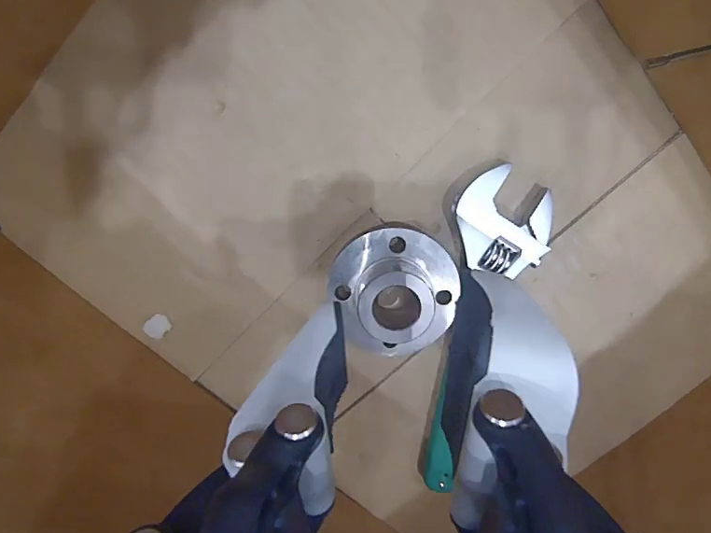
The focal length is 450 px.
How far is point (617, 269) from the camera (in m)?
0.20
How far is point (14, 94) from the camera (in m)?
0.15
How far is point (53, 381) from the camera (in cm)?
14.8
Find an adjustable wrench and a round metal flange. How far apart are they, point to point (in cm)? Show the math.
Adjustable wrench: at (501, 226), depth ≈ 17.8 cm
Round metal flange: at (392, 291), depth ≈ 17.8 cm
Offset across the image ≈ 5.1 cm
Depth offset = 17.8 − 17.8 = 0.0 cm
Straight-line distance = √(offset across the image² + depth offset²) = √(5.1² + 0.0²) = 5.1 cm
